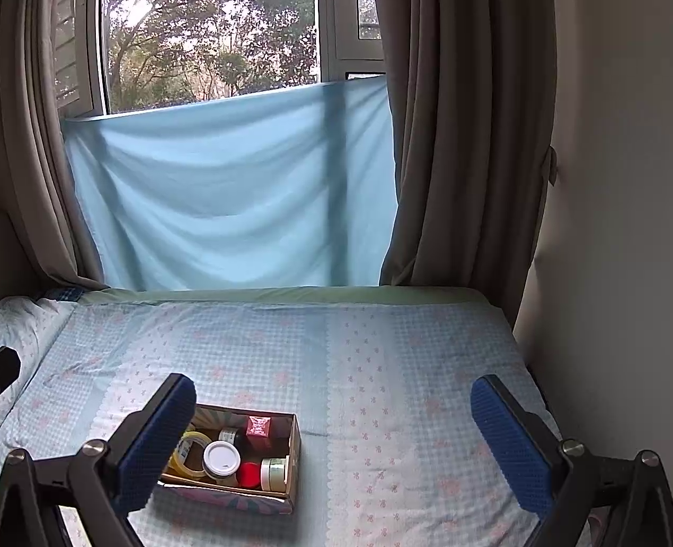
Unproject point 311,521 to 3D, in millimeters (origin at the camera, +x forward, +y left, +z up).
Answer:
(458, 43, -444)

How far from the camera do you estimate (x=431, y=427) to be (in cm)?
61.0

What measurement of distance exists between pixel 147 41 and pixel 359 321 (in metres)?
1.241

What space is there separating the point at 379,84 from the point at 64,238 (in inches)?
49.19

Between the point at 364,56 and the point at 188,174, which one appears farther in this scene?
the point at 188,174

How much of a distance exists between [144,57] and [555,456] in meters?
1.375

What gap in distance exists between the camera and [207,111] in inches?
36.46

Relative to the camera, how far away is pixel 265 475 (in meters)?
0.481

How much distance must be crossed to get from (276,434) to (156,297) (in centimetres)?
69.1

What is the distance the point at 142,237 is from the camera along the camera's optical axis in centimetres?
115.5

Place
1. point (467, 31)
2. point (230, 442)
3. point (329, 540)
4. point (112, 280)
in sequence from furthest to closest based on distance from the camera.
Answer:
point (112, 280)
point (467, 31)
point (230, 442)
point (329, 540)

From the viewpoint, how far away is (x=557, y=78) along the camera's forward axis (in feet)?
2.145

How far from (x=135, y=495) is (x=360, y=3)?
3.809ft

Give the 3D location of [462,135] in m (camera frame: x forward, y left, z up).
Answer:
(0.766, -0.336, 0.367)

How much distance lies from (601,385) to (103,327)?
4.798ft

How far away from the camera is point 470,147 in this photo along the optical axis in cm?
79.1

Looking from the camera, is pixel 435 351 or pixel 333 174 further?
pixel 333 174

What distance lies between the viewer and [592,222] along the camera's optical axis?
0.628 meters

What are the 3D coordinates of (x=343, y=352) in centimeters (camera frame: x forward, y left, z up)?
(80.0, -1.7, -19.8)

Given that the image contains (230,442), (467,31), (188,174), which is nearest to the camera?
(230,442)

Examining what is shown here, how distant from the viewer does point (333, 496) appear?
501 mm

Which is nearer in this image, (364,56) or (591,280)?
(591,280)

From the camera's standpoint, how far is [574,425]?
0.634m
